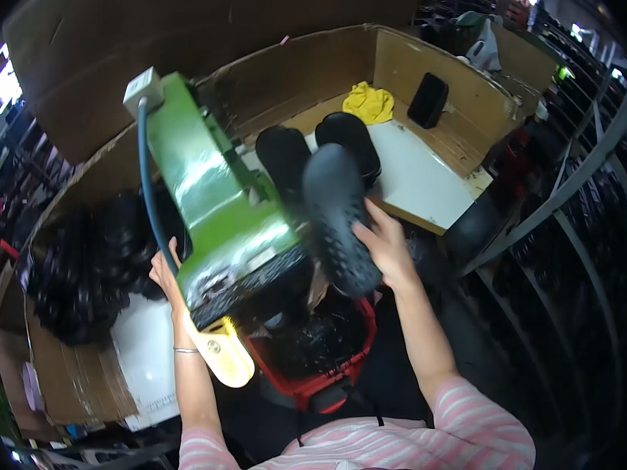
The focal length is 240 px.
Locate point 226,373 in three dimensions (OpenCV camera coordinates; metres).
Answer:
(-0.072, 0.116, 0.167)

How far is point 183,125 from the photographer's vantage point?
0.604ft

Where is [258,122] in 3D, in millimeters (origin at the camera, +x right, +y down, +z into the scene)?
(-159, -329, 635)

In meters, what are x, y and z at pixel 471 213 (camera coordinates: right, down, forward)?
(0.993, -0.128, 1.271)

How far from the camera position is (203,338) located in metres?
0.171

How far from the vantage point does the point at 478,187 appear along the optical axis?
52.0cm

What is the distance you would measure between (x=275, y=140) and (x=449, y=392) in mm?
641

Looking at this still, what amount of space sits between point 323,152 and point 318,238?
0.148 metres

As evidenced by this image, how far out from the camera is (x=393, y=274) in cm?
32.0

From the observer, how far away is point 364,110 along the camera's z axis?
0.638 meters

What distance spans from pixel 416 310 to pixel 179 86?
0.433 meters

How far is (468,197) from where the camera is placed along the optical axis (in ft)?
1.679

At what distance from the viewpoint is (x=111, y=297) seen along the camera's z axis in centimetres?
39.7

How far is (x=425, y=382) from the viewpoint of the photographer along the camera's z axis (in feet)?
1.088

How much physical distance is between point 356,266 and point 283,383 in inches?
31.48

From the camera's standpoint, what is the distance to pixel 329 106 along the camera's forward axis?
675 millimetres

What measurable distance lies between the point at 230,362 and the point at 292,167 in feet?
1.551

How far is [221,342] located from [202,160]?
150 millimetres
